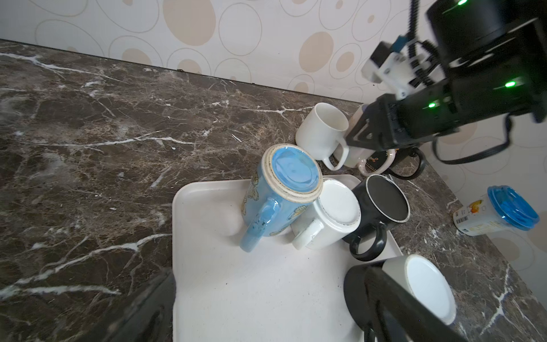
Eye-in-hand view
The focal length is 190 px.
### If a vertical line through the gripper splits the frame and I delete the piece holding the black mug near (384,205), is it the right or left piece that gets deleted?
right

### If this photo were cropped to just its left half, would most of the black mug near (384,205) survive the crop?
no

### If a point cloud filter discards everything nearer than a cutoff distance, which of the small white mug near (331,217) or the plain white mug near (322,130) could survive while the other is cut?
the plain white mug

